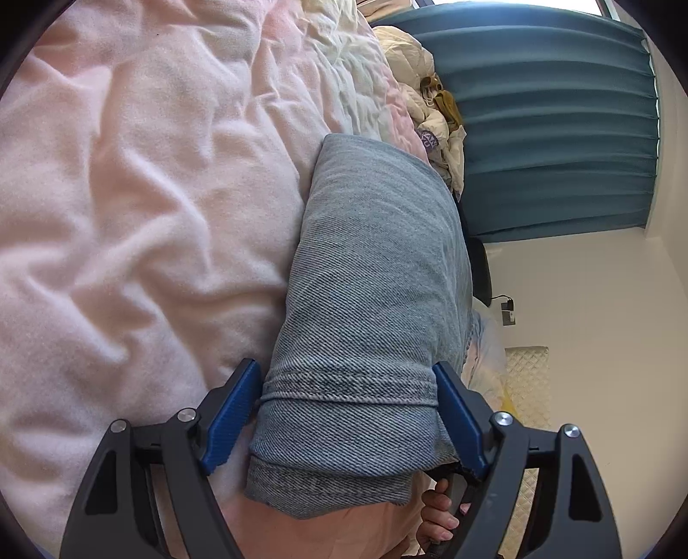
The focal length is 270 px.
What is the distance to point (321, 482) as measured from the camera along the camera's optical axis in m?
0.074

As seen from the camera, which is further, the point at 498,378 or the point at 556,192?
the point at 556,192

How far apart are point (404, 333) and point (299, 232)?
8.2 cm

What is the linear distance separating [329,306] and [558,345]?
1690 millimetres

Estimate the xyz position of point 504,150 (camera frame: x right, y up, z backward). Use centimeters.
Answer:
(97.6, 87.4, -120.2)

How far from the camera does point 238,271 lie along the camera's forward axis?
10.7 cm

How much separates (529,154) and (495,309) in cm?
104.4

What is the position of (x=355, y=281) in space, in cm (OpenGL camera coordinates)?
(0.5, 0.6, -10.9)

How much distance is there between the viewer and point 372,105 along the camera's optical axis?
30.4 cm

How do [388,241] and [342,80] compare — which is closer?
[388,241]

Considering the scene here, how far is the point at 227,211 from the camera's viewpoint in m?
0.104

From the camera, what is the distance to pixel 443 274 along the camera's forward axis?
133mm

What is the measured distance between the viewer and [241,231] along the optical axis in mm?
109

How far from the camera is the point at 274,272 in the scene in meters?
0.125

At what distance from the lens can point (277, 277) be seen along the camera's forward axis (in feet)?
0.415

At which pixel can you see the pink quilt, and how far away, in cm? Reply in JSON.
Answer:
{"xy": [129, 215], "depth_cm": 6.4}

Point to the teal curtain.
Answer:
(559, 129)

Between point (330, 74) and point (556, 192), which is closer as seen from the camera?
point (330, 74)

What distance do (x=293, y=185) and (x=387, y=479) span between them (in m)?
0.155
